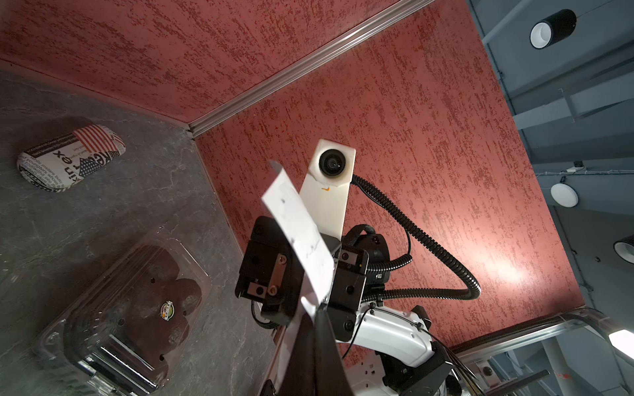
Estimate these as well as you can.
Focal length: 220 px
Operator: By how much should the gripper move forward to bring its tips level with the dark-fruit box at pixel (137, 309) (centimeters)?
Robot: 13.6 centimetres.
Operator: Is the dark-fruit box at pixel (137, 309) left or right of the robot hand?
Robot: Confirmed: left.
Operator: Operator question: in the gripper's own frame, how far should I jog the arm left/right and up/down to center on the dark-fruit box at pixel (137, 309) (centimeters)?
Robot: The gripper should go 23.3 centimetres left and 16.7 centimetres down.
